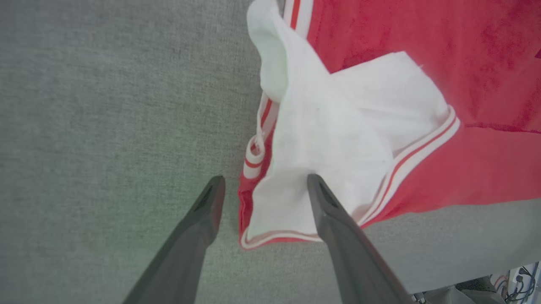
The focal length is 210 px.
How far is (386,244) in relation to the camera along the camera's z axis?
17.9 centimetres

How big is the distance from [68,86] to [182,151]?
0.069 m

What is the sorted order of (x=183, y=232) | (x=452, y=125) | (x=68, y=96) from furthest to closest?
(x=452, y=125), (x=68, y=96), (x=183, y=232)

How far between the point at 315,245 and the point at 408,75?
145mm

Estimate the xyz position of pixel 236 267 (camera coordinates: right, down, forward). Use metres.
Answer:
(-0.023, 0.086, 0.147)

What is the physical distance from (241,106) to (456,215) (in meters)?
0.227

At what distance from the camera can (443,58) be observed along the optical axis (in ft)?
0.509

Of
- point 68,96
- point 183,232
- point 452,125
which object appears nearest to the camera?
point 183,232

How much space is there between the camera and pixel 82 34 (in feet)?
0.359

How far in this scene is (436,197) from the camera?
17.4cm

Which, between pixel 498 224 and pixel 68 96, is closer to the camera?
pixel 68 96

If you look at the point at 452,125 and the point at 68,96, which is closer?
the point at 68,96

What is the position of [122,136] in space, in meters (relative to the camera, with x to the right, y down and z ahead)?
(-0.083, -0.006, 0.117)

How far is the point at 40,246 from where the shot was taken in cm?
11.3

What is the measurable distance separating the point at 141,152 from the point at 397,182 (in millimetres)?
177

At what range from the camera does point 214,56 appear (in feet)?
0.415

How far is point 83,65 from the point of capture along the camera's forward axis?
110 millimetres

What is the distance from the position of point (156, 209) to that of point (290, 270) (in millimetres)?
107

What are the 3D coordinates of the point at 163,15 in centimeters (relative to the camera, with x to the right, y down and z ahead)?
(-6.2, -7.7, 11.9)

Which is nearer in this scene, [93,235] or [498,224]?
[93,235]

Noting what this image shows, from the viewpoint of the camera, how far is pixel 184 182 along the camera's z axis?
0.129m

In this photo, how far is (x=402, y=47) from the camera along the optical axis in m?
0.146

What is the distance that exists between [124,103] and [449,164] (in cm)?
24.0
